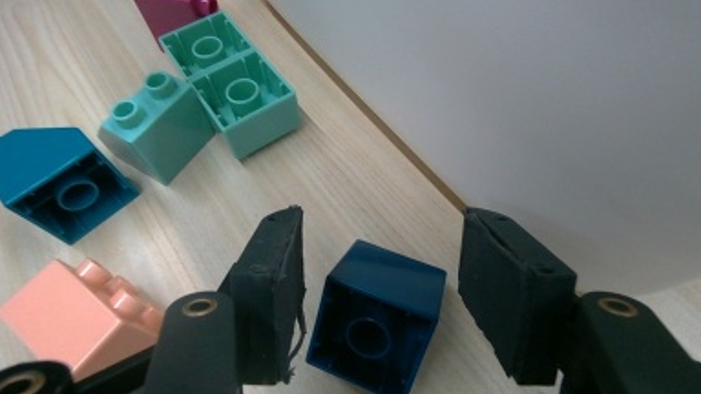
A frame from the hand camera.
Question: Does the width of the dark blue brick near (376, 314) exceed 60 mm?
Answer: No.

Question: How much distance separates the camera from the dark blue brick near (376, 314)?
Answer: Around 114 mm.

